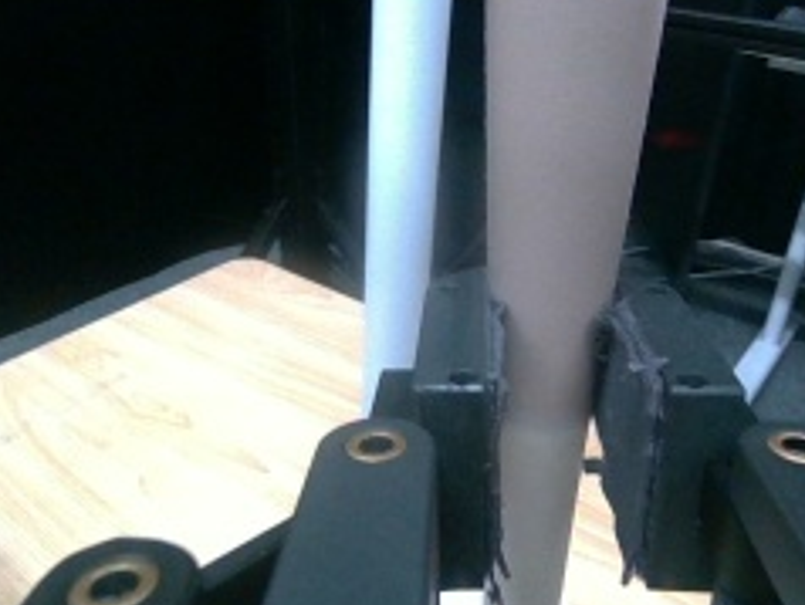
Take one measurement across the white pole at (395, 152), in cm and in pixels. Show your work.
True size ≈ 1.7 cm
Edges: (369, 151), (437, 154)
Apparent size = sqrt((437 - 369)^2 + (154 - 151)^2) = 68 px
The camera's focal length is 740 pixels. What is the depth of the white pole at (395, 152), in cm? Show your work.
Depth = focal length * true size / apparent size = 740 * 1.7 / 68 = 18.5 cm
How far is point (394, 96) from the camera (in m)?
0.17
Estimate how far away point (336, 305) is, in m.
0.64
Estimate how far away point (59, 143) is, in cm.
142.0
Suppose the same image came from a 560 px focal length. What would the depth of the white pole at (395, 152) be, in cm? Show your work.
Depth = focal length * true size / apparent size = 560 * 1.7 / 68 = 14.0 cm
